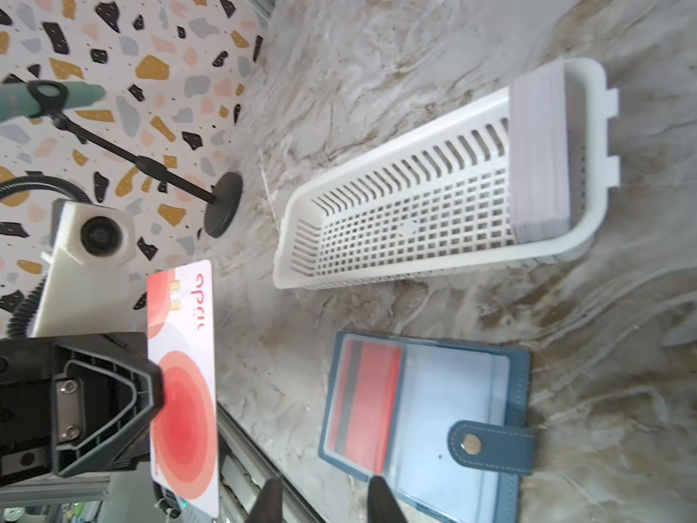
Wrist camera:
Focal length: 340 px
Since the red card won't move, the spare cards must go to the left in the image to meet it.
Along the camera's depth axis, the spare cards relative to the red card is closer.
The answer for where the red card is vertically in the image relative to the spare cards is down.
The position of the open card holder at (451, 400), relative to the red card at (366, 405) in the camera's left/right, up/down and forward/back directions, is 0.049m to the right, 0.015m up and 0.044m back.
